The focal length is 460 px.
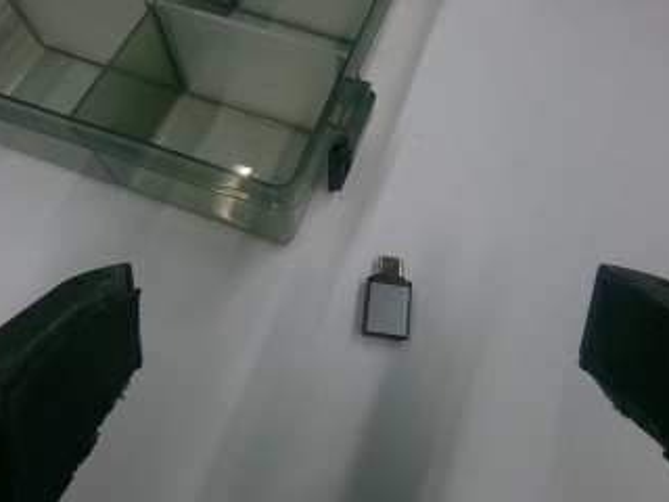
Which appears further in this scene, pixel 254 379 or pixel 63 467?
pixel 254 379

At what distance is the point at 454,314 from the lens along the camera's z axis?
153 millimetres

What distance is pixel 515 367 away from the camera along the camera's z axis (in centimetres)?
14.8

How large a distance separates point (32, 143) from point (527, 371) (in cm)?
18.0

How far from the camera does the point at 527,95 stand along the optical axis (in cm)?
18.8

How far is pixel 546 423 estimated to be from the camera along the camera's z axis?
0.468 feet

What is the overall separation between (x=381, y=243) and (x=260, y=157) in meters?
0.055

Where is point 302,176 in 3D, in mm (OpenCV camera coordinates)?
(-9, -20, 120)

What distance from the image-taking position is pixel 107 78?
12.9cm

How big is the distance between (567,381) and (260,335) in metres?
0.100

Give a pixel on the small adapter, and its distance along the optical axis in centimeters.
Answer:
(389, 306), 14.6 centimeters

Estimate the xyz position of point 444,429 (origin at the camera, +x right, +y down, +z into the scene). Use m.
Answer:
(0.034, 0.055, 0.140)

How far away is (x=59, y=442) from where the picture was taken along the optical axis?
0.061 m

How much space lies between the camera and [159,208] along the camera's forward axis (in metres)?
0.159

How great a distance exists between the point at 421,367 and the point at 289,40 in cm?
10.9

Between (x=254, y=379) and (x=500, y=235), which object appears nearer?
(x=254, y=379)

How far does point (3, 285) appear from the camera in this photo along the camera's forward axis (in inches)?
5.75

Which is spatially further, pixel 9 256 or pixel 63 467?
pixel 9 256
